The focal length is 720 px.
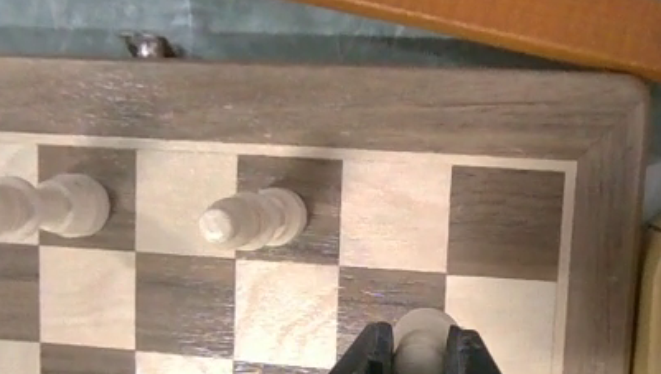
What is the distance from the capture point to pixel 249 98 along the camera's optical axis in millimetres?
211

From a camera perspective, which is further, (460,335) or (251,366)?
(251,366)

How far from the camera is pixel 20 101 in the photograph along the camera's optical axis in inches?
9.06

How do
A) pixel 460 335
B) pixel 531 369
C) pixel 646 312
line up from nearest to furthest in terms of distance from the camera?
pixel 460 335 → pixel 646 312 → pixel 531 369

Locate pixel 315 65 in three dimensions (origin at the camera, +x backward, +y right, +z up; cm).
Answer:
(-20.7, -0.3, 3.4)

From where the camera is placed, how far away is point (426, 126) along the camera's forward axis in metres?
0.198

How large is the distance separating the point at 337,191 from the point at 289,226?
0.017m

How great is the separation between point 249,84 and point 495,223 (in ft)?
0.260

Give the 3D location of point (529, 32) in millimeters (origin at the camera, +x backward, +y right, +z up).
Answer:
(-188, 53, 41)

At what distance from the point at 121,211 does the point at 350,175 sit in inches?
2.74

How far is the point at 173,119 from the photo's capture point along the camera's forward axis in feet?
0.713

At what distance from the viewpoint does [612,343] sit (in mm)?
184

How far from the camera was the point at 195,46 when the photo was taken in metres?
0.242

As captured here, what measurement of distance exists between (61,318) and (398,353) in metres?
0.130

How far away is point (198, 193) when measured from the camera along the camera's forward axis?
21.6cm

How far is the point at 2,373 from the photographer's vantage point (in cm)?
23.4

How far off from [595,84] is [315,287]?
0.096 m

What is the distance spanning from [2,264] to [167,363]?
0.059 metres

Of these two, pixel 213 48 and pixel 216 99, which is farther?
pixel 213 48

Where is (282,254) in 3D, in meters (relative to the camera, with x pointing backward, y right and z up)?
(-0.209, -0.013, -0.020)

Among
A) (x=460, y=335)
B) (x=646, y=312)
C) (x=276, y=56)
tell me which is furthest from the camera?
(x=276, y=56)

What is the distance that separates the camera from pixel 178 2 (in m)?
0.243

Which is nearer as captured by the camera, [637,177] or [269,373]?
[637,177]
